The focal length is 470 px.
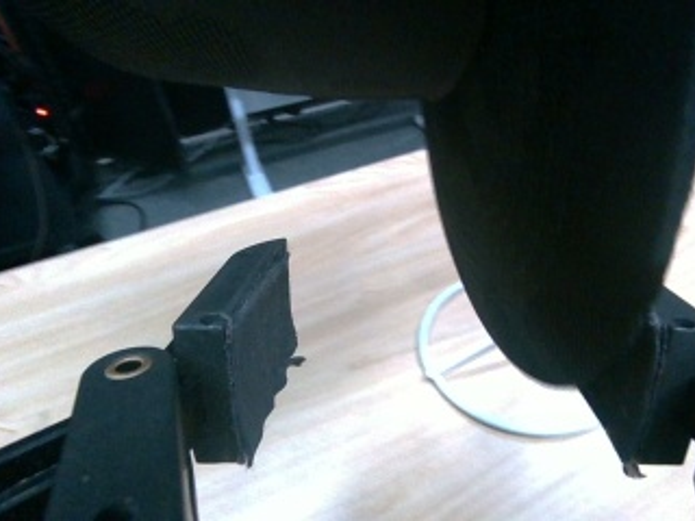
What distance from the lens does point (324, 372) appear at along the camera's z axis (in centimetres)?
31.1

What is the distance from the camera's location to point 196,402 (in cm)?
7.9

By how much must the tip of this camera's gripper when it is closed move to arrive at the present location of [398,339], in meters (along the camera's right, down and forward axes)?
(0.018, 0.047, 0.211)

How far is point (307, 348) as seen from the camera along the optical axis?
1.080ft

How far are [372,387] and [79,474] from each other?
0.253 metres

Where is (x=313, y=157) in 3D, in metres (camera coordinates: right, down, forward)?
(-0.128, -0.403, 1.857)

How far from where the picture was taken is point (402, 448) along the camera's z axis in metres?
0.263

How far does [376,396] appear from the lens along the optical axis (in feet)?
0.958

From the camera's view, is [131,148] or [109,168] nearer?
[131,148]

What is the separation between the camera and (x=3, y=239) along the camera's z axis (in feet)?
4.278

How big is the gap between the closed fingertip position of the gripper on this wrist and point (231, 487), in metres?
0.204

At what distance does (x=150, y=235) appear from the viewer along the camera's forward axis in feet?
1.525

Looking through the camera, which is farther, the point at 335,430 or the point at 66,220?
the point at 66,220

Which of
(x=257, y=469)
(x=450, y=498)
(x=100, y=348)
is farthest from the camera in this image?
(x=100, y=348)

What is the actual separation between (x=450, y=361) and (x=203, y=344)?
0.821 feet

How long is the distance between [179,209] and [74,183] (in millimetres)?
317

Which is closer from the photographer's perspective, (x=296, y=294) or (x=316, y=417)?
(x=316, y=417)

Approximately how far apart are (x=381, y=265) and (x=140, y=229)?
1407 mm

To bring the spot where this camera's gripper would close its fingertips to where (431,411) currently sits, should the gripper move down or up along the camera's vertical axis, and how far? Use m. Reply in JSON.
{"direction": "down", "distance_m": 0.082}

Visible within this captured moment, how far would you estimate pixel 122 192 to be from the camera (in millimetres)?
1811

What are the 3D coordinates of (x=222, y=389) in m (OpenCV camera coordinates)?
(-0.020, 0.021, 0.078)

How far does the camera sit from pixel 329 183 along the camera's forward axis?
503mm

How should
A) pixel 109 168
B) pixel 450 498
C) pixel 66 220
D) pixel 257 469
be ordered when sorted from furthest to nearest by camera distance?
1. pixel 109 168
2. pixel 66 220
3. pixel 257 469
4. pixel 450 498

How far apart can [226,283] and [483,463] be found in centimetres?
21.3

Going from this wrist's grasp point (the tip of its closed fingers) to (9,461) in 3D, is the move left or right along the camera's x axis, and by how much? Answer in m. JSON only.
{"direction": "left", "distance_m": 0.063}

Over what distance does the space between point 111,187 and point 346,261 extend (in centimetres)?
171.1

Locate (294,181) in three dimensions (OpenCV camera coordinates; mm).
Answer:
(-189, -287, 1727)
